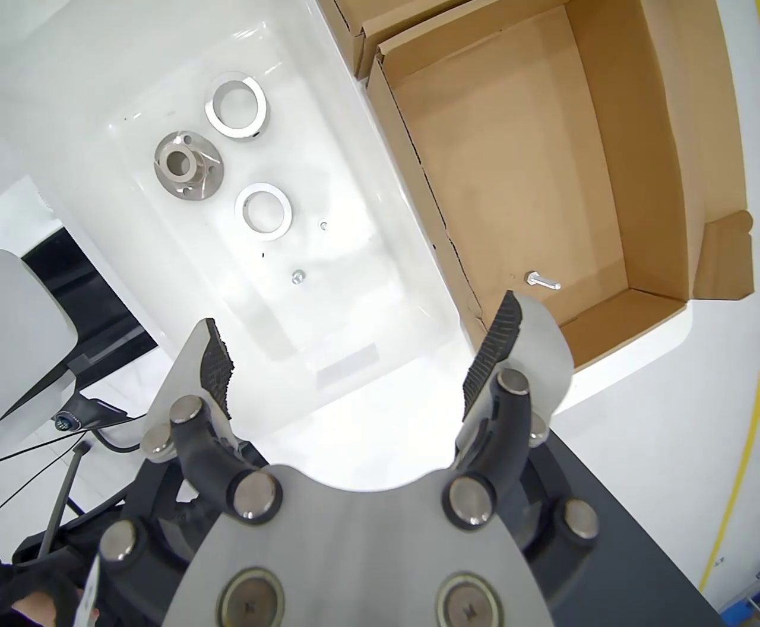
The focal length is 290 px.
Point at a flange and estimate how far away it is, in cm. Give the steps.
Pixel: (204, 173)
Endpoints: (165, 189), (211, 143)
Span in pixels = √((211 - 165)² + (189 - 143)²) = 65 px
Physical span ≈ 5.6 cm
Depth = focal length · physical span / span in pixels = 290 · 5.6 / 65 = 25.0 cm
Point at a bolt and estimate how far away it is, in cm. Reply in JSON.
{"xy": [541, 281], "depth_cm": 29.3}
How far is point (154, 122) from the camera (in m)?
0.233
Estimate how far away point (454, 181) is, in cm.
26.9
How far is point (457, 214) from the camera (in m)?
0.278
